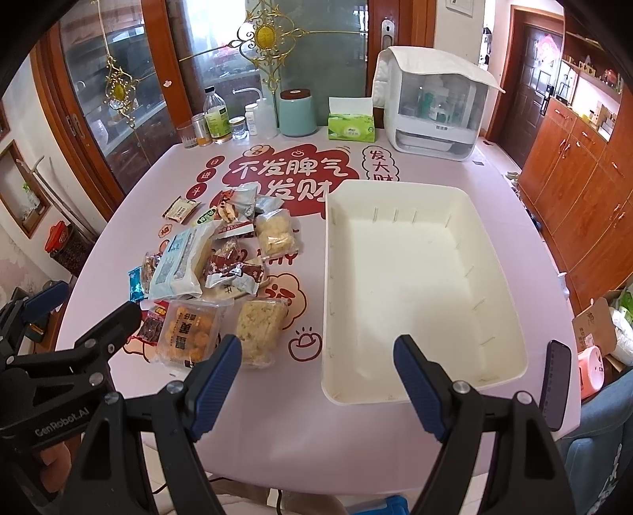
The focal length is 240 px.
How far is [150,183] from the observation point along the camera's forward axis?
57.3 centimetres

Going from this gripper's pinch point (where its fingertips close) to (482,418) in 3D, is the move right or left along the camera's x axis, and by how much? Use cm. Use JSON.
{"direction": "right", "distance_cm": 5.3}

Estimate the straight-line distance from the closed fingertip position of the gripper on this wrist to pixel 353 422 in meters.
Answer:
0.194

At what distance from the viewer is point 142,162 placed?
4.102 feet

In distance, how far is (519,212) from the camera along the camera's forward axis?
43.9 centimetres

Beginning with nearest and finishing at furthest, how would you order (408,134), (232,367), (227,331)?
(232,367) → (227,331) → (408,134)

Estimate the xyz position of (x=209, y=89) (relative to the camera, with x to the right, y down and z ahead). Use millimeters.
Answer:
(-320, -544, 512)

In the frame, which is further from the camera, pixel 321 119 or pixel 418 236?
pixel 321 119

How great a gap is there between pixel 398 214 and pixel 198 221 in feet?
1.231

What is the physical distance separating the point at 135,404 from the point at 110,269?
0.533 m

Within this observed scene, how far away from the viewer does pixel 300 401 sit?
0.883ft

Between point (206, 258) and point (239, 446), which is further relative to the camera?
point (206, 258)

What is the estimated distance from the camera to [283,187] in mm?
494

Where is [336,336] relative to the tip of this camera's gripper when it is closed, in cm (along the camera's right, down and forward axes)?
(2.4, 4.7, 17.8)

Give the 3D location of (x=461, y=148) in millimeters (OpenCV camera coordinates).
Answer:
(396, -340, 515)

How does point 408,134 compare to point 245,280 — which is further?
point 408,134

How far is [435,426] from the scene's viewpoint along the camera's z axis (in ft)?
0.213

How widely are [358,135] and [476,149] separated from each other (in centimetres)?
42.5

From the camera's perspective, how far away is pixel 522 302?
12.53 inches

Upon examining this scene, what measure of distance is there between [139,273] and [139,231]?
16.7cm

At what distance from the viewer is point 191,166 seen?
0.588m

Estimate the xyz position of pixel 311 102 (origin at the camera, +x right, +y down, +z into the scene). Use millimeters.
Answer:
(-17, -480, 559)

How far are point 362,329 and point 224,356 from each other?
0.247 metres

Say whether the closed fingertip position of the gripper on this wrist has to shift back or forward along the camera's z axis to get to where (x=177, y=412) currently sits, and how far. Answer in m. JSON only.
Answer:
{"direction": "back", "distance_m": 0.069}

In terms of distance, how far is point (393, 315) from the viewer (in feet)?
1.066

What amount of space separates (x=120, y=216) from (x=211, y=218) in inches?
14.26

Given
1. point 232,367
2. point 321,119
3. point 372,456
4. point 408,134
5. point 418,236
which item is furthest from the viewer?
point 321,119
